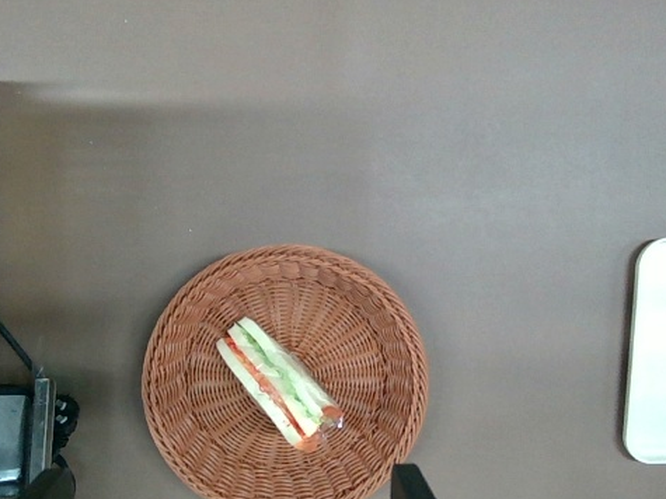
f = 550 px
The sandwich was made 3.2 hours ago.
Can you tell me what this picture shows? A wrapped sandwich rests in a brown woven basket on a grey surface, with part of a white object at the right edge and some dark equipment at the left and bottom edges.
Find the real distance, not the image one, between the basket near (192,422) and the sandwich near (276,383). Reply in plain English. distance from the basket near (192,422) to the sandwich near (276,383) is roughly 13.5 centimetres
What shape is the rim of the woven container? Round
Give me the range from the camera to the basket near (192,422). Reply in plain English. From the lens, the basket near (192,422) is about 57.3 centimetres away.
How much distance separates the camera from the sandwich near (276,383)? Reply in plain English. The sandwich near (276,383) is at a depth of 50.5 centimetres.
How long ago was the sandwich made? The sandwich was made 3.2 hours ago.
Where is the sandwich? The sandwich is in the woven basket.
